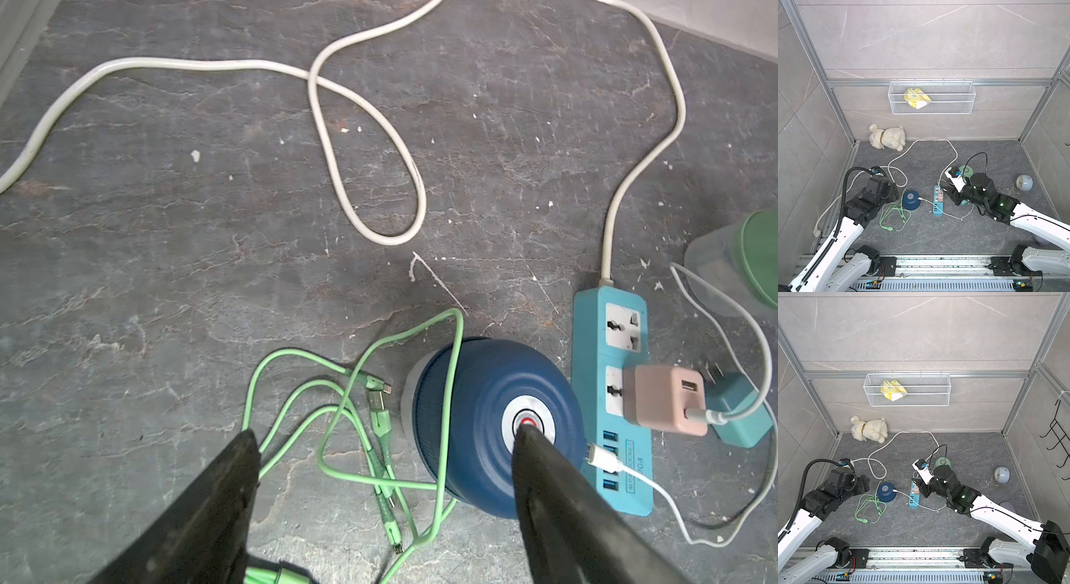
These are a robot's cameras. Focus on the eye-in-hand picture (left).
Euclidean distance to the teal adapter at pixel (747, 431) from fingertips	37.8 centimeters.
